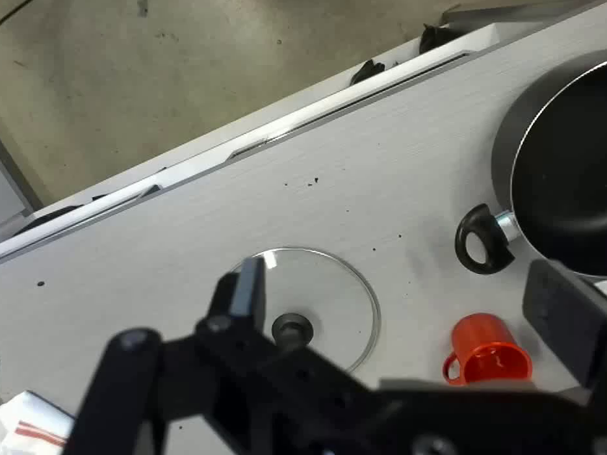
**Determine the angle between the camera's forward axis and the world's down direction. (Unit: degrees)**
23 deg.

